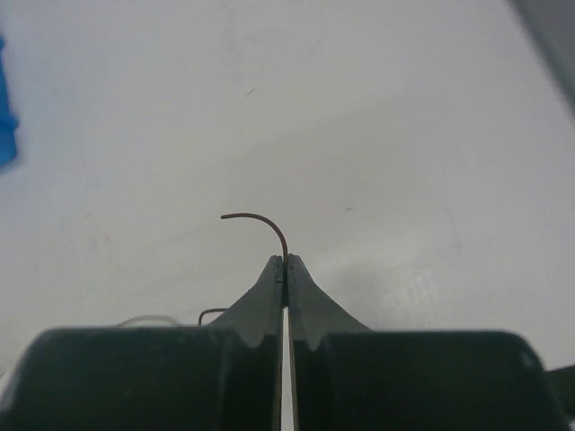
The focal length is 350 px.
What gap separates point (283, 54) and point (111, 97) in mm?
226

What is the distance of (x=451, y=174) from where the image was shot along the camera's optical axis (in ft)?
1.162

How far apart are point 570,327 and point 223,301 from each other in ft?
1.052

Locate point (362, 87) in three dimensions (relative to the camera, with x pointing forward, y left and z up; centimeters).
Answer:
(39.4, -8.4, 14.9)

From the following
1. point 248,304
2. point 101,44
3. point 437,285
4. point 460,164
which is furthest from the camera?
point 101,44

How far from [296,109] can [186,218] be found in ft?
0.574

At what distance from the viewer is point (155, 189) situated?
400 mm

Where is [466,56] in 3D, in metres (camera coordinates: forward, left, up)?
(0.386, -0.200, 0.182)

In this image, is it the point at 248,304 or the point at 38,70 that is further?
the point at 38,70

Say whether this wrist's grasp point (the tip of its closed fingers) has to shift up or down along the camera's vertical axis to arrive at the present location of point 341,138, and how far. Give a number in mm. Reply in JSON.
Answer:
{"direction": "up", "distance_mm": 105}

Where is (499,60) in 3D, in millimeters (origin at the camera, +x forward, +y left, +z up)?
(379, -233, 174)

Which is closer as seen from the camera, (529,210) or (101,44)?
(529,210)

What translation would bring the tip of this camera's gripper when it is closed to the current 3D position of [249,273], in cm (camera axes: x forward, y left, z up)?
(20.9, 3.8, -3.9)

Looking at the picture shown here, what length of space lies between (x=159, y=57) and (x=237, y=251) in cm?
28.1

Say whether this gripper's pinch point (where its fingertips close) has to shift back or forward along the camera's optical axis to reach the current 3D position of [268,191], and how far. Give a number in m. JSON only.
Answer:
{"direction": "forward", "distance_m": 0.228}

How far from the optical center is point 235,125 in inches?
15.97

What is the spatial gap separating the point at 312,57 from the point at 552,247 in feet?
1.065

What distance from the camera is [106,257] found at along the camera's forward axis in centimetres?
39.0

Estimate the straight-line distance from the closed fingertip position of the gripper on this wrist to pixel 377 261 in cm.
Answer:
21.5

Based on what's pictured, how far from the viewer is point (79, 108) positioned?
1.470ft

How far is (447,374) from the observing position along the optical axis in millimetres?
30

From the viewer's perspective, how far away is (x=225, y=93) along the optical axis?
420 millimetres

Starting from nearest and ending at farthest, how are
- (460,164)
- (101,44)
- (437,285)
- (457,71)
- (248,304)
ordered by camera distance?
(248,304)
(437,285)
(460,164)
(457,71)
(101,44)

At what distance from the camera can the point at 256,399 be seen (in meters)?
0.056

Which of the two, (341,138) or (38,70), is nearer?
(341,138)

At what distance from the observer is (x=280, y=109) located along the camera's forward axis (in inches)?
15.85

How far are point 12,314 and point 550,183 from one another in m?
0.595
